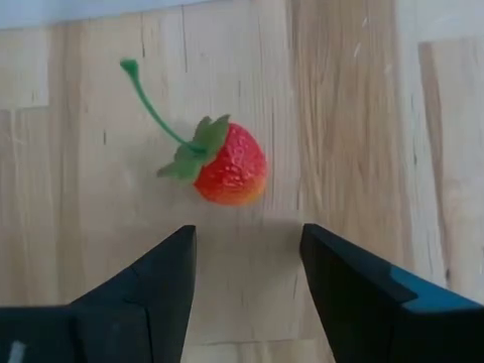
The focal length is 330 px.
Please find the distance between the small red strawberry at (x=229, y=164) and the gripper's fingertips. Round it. Something like 1 inch.
